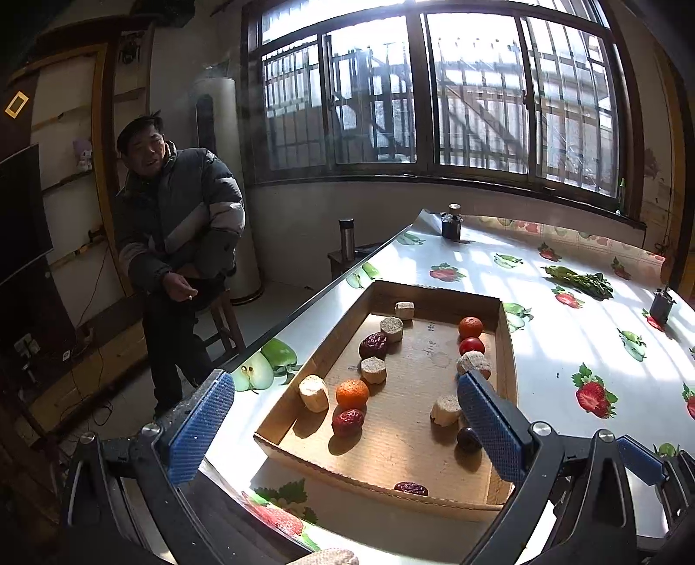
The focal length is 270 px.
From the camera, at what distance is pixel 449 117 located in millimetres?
1193

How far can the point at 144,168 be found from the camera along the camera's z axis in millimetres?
658

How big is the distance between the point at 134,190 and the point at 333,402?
3.229ft

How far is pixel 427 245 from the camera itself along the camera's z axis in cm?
66.4

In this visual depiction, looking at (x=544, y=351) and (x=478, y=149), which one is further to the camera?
(x=478, y=149)

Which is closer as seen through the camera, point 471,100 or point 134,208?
point 134,208

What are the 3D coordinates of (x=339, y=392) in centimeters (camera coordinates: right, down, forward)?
(-0.7, 9.5, 24.3)

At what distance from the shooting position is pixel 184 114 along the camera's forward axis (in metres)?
1.268

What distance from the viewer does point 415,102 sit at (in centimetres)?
122.2

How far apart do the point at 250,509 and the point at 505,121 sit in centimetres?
170.0

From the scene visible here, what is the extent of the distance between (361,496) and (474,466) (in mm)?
100

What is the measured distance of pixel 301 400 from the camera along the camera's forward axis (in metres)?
0.251

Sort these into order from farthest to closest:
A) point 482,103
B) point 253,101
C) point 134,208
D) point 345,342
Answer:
point 253,101, point 482,103, point 134,208, point 345,342

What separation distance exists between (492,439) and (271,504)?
18.2 cm

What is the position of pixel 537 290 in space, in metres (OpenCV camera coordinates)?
(0.375, -0.005, 0.426)

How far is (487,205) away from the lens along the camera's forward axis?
1.184 metres

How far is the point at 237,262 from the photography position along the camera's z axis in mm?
1870

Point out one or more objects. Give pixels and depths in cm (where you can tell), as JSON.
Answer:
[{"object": "wide barred window", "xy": [435, 96]}, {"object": "flat cardboard tray", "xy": [506, 343], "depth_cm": 27.2}, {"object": "person", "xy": [178, 244], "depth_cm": 83.2}]
